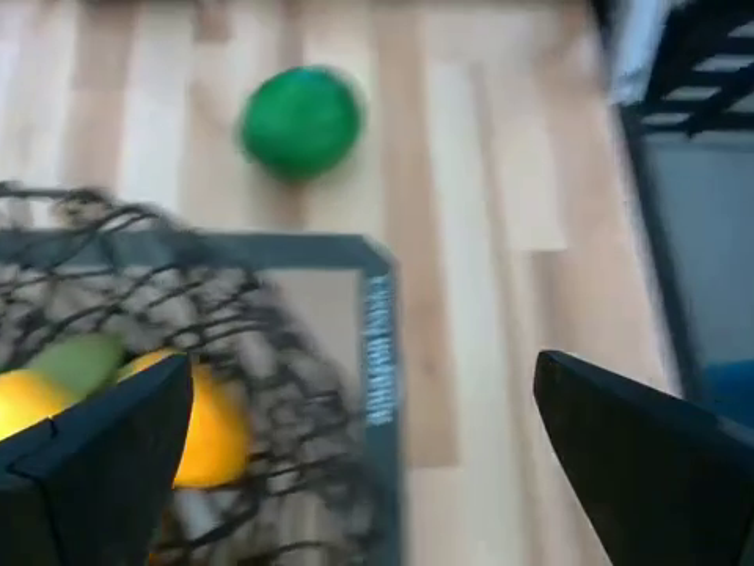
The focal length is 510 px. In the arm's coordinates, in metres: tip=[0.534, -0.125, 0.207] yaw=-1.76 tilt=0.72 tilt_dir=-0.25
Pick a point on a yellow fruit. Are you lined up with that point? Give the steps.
Yellow fruit: pixel (3, 406)
Spot straight below the gripper: (320, 446)
Offset right in the picture ≈ -0.134 m
Offset up in the picture ≈ 0.009 m
Picture right, in the arm's axes = (cos(yaw), sin(yaw)) = (cos(-1.76), sin(-1.76)) = (-0.188, -0.982)
Picture up, in the arm's axes = (-sin(yaw), cos(yaw)) = (0.982, -0.188)
Move = offset right × picture right + offset up × picture up = -0.134 × (-0.188, -0.982) + 0.009 × (0.982, -0.188) = (0.034, 0.130) m
Goal = tip + move = (0.534, -0.125) + (0.034, 0.130) = (0.568, 0.005) m
Length of the move = √(0.034² + 0.130²) = 0.134 m
Lined up (within 0.02 m)? 0.134 ≥ 0.02, so no
